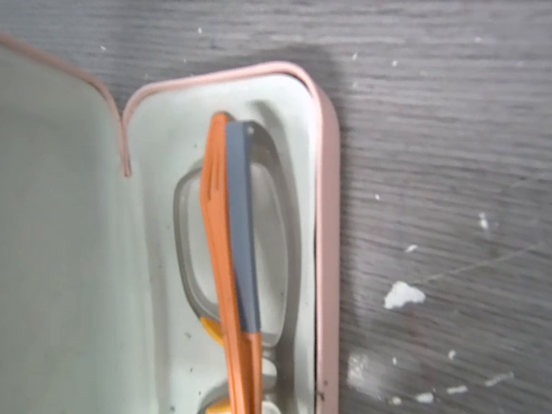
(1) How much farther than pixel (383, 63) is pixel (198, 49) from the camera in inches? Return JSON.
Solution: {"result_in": 1.0}
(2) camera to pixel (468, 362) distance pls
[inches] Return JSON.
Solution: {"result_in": 3.5}
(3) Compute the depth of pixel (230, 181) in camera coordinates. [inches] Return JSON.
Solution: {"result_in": 3.7}
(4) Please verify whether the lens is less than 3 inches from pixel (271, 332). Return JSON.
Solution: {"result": false}
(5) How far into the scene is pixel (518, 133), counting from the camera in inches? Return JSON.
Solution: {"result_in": 3.2}
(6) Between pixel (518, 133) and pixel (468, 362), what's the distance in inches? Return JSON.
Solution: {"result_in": 2.1}
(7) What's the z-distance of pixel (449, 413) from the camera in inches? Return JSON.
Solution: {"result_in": 3.6}
